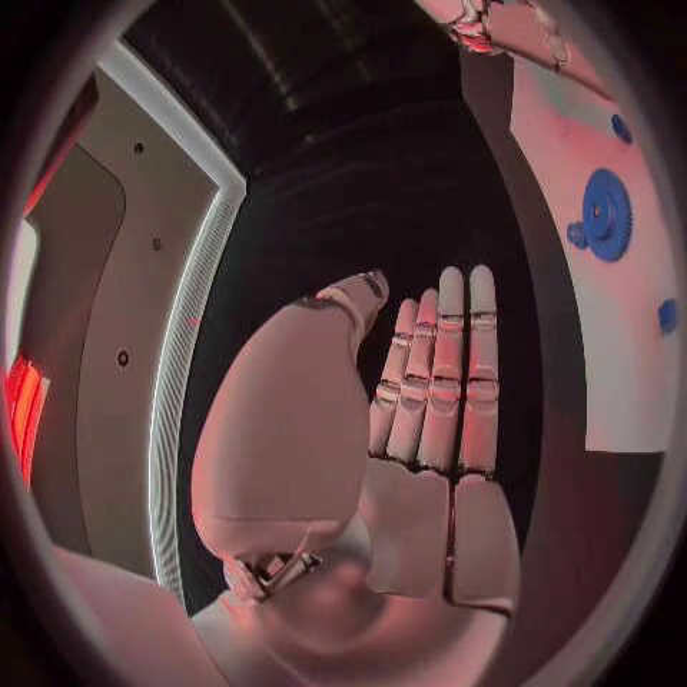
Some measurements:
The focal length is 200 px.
**Question:** Is the distance from the camera to the surface at (189, 292) smaller than the distance from the camera to the surface at (223, 236)?
[A] Yes
[B] No
**Answer:** A

**Question:** Depth of the surface at (196, 225) from the viewer?
[A] 1802 mm
[B] 439 mm
[C] 890 mm
[D] 3651 mm
**Answer:** C

**Question:** Distance of the surface at (173, 317) from camera < 1900 mm?
[A] Yes
[B] No
**Answer:** A

**Question:** So how far away from us is the surface at (218, 158) in this picture?
[A] 1464 mm
[B] 852 mm
[C] 289 mm
[D] 496 mm
**Answer:** B

